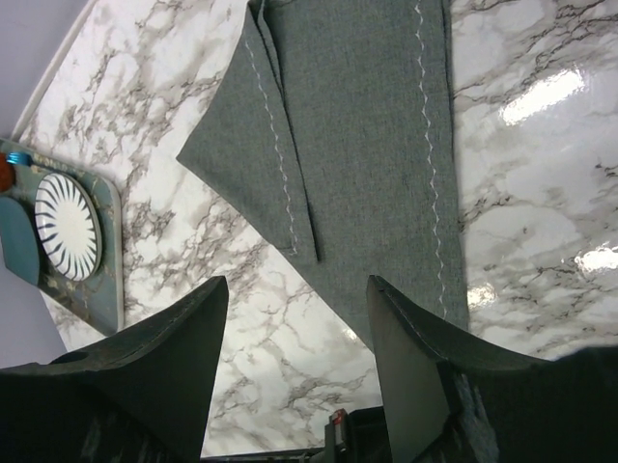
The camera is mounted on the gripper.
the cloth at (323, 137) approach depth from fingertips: 25.1 cm.
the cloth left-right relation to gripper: Right.
